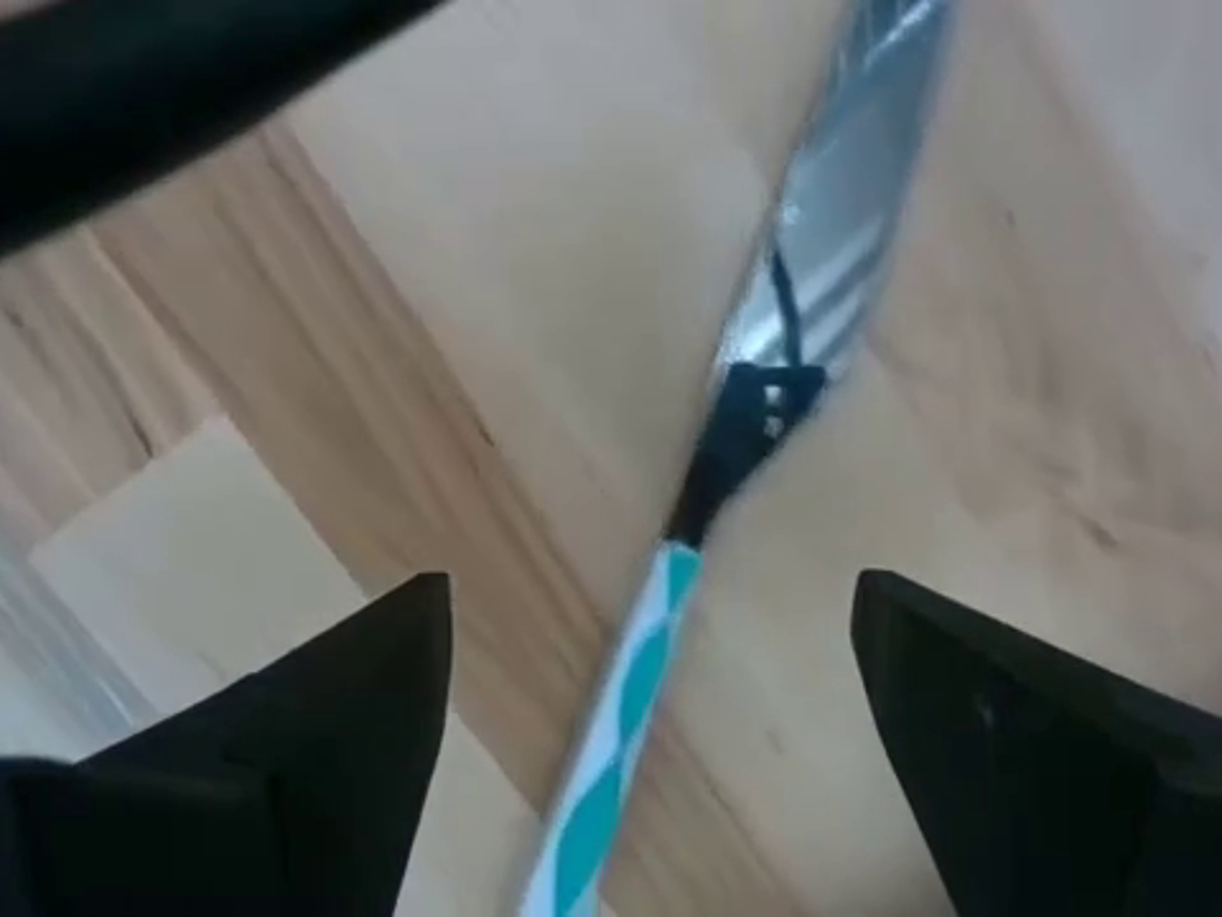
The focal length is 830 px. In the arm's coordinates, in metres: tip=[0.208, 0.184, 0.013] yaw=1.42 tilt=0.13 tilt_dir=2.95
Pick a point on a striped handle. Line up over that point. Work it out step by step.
Striped handle: at (619, 727)
Spot straight below the gripper: (651, 560)
Offset right in the image: about -0.005 m
Offset up in the image: about -0.029 m
Image right, in the arm's axes = (cos(yaw), sin(yaw)) = (cos(1.42), sin(1.42)) = (0.150, 0.989)
Image up, in the arm's axes = (-sin(yaw), cos(yaw)) = (-0.989, 0.150)
Move = offset right * image right + offset up * image up = -0.005 * (0.150, 0.989) + (-0.029) * (-0.989, 0.150) = (0.028, -0.009) m
New position = tip + move = (0.208, 0.184) + (0.028, -0.009) = (0.236, 0.175) m
Length of the move = sqrt(0.028^2 + (-0.009)^2) = 0.029 m
Lined up already (within 0.02 m)? 0.029 >= 0.02, so no
